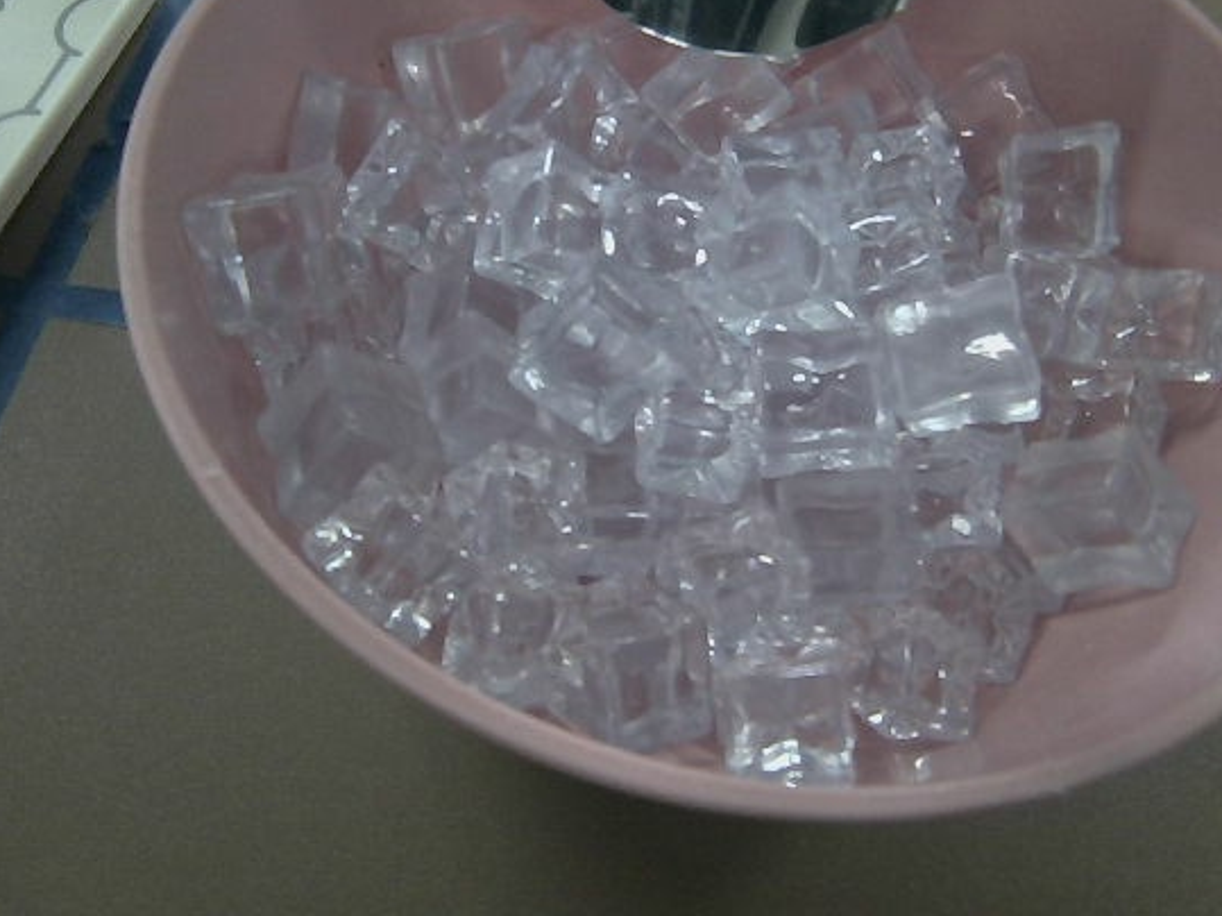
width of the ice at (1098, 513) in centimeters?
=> 3.2
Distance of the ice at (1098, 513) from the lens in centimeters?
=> 18.4
